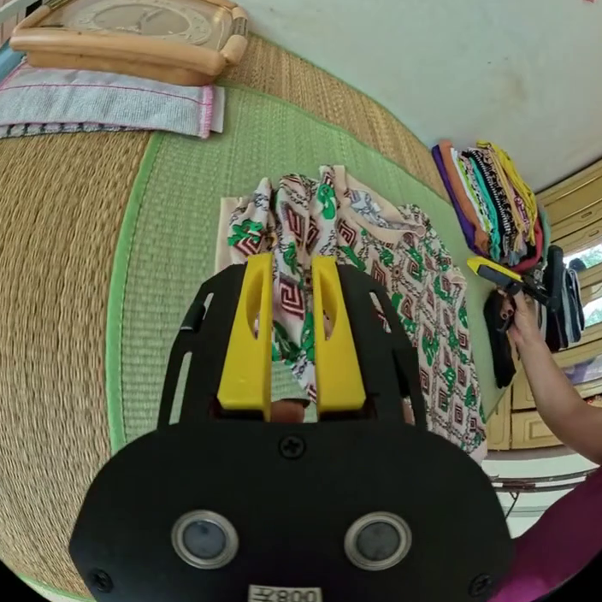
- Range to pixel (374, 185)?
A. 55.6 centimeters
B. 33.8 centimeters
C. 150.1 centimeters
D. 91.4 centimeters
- A
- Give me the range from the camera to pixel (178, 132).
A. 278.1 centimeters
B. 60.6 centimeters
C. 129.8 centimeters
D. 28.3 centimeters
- D
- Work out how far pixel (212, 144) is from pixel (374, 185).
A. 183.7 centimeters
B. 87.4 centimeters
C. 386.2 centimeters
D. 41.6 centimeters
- D
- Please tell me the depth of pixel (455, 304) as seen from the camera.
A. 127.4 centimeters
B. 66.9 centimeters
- B
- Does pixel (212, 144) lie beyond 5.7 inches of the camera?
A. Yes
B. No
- A
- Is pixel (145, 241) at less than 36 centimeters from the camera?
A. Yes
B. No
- A
